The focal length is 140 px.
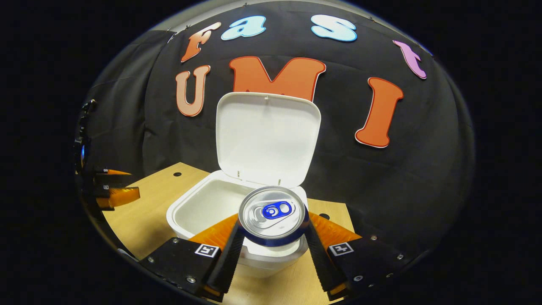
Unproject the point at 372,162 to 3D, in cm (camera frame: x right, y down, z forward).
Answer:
(39.9, 2.9, 42.5)

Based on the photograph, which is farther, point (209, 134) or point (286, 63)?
point (209, 134)

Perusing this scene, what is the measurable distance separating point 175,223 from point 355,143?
0.546 metres

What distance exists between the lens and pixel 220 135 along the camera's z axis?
256 mm

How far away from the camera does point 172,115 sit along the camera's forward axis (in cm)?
59.1

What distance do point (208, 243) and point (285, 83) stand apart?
0.469 meters

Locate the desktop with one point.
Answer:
[148,198]

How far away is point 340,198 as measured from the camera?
0.546 meters

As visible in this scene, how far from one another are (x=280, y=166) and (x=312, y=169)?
29.6cm

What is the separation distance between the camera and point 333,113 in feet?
1.288

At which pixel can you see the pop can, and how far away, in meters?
(273,216), 0.115 meters

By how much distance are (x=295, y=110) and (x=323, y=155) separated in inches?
12.58

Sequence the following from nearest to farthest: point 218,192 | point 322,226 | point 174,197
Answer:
1. point 322,226
2. point 218,192
3. point 174,197

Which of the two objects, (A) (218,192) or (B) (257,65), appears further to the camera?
(B) (257,65)

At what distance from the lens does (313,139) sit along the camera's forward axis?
224 millimetres

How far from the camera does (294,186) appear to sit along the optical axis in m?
0.270

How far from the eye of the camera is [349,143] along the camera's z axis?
424mm

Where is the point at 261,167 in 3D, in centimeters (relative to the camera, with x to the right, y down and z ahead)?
(-2.1, 2.5, 27.1)

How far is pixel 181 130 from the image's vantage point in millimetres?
620

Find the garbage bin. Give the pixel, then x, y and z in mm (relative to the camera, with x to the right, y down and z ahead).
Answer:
(203, 212), at (-141, 132, 232)
